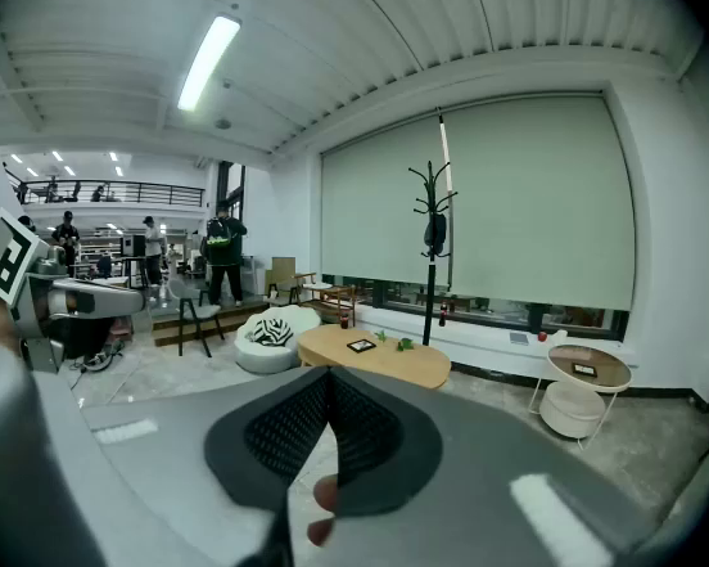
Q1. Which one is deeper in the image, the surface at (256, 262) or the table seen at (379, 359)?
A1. My answer is the surface at (256, 262).

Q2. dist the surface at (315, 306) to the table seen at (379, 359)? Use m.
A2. Close to 1.21 m.

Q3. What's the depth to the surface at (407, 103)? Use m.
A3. About 1.43 m.

